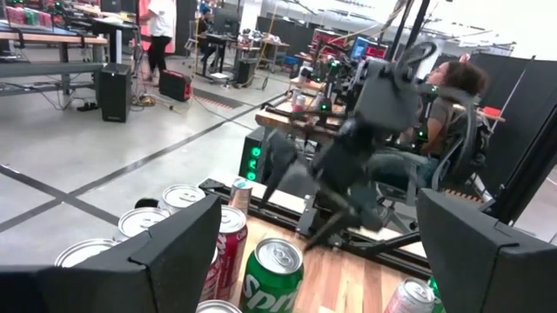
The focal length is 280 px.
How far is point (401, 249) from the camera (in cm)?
78.6
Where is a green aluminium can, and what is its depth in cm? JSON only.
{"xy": [273, 276], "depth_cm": 29.3}
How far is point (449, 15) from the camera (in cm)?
421.8
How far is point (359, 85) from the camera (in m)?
0.373
